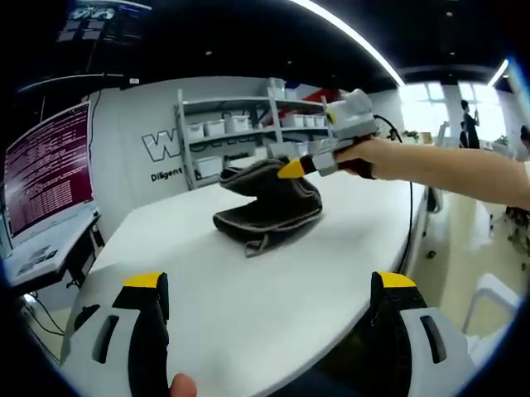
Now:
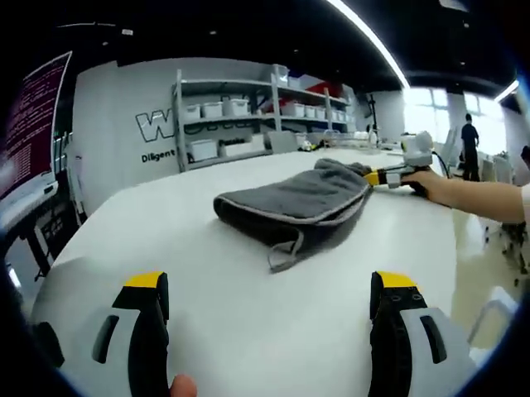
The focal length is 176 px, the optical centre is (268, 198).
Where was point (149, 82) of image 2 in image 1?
[152, 104]
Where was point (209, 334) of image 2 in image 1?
[213, 290]
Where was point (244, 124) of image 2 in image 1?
[247, 138]
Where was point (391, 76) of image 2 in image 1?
[385, 76]
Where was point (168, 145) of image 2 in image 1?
[175, 163]
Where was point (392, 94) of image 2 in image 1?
[387, 94]
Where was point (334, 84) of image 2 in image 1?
[332, 91]
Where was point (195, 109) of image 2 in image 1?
[198, 128]
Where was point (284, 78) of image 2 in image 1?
[281, 90]
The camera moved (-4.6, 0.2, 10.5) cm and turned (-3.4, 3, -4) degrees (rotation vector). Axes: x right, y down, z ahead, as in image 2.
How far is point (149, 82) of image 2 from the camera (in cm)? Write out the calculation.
In image 1: (152, 104)
Lens distortion: too large to triangulate
Depth ≈ 179.6 cm
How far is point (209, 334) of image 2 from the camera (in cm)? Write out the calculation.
In image 1: (213, 290)
Lens distortion: too large to triangulate
Depth ≈ 9.4 cm
